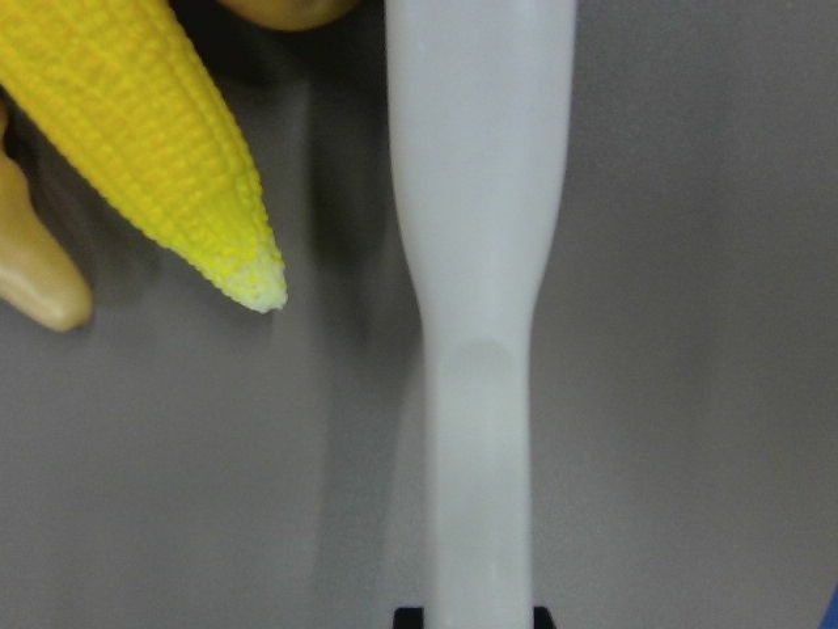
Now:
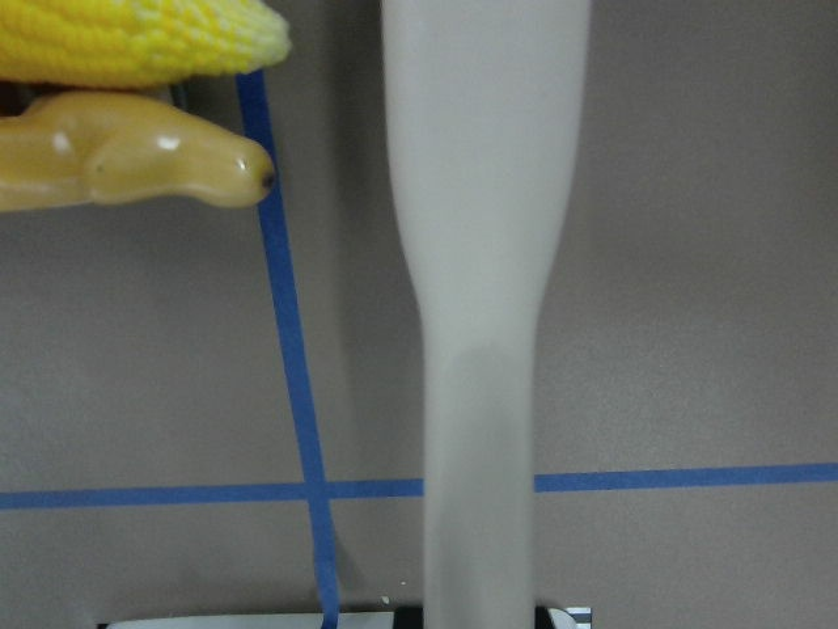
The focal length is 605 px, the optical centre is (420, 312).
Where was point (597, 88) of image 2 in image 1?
[185, 283]
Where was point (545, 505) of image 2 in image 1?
out of view
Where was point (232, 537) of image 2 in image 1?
out of view
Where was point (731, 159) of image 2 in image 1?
[319, 381]
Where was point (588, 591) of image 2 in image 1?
out of view
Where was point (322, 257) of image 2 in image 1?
out of view
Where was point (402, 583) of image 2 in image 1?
out of view
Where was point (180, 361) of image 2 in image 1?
out of view
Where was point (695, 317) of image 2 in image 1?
[281, 531]
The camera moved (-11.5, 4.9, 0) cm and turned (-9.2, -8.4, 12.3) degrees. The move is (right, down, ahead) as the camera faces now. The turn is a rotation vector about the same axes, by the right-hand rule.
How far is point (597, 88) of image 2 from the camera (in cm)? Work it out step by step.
Match in image 1: (185, 283)
Lens distortion: small
Without the rotation = (185, 283) rotated by (9.2, 8.4, -12.3) degrees = (268, 229)
Shift in x = 268 - 597 = -329 px
Pixels from centre = 268 - 420 = -152 px
Depth = (focal length * move right - pixels from centre * move ahead) / shift = (605 * (-11.5) - (-152) * 0) / (-329) = (-6957.5 - 0) / (-329) = -6957.5 / (-329) = 21.1 cm
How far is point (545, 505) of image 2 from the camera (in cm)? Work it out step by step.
Match in image 1: out of view, so can't triangulate
Estimated depth: about 28.5 cm
